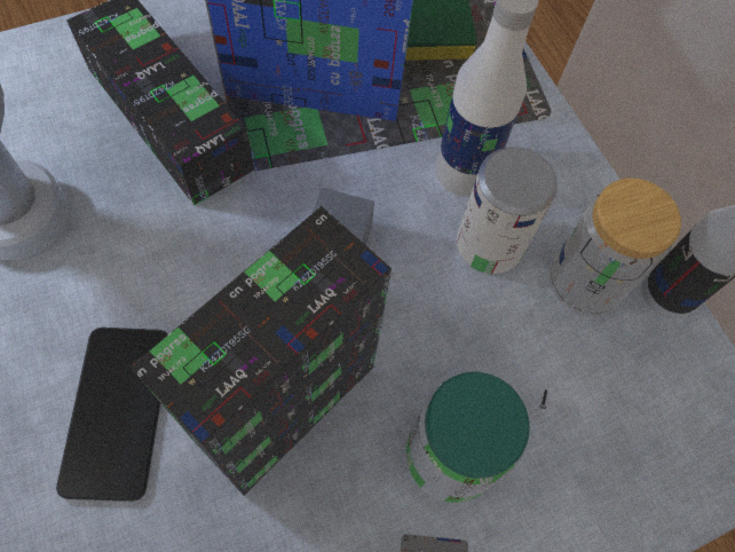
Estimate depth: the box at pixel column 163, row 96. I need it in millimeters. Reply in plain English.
650 mm from the camera.
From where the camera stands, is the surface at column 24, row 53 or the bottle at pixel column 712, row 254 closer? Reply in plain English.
The bottle at pixel column 712, row 254 is closer.
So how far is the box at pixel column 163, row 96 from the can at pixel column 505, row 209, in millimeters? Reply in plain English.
They're about 331 mm apart.
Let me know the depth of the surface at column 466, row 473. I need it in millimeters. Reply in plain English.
It's 474 mm away.
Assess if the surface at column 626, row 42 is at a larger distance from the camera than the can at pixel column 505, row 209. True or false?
True
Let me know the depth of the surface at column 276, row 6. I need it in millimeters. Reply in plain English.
The surface at column 276, row 6 sits about 616 mm away.
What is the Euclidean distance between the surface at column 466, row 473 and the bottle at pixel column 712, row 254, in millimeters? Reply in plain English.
It's about 269 mm.
